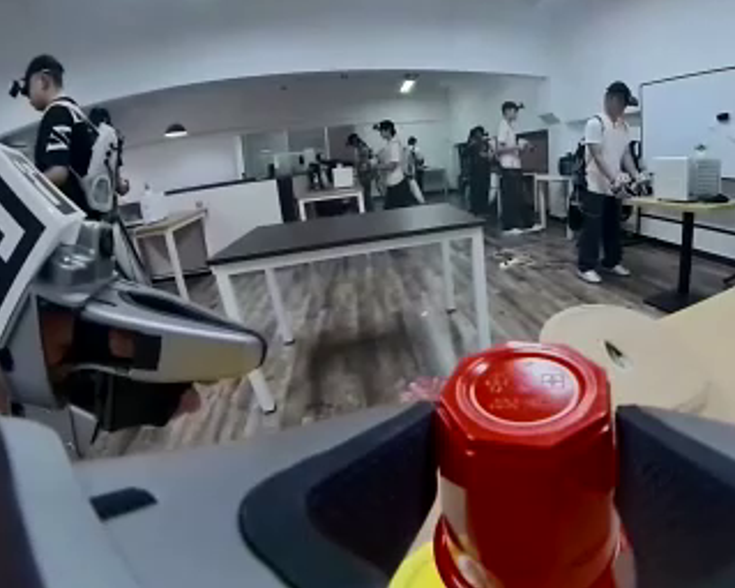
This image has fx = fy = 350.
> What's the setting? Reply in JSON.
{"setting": "large indoor room with tables and several people"}
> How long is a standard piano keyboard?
A standard 88-key piano keyboard is about 1.2 metres (4 feet) long.
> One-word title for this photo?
Workshop
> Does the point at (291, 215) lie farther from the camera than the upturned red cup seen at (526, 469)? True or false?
true
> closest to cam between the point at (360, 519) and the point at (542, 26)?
the point at (360, 519)
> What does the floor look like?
The floor has a greyish-brown wood-plank pattern.
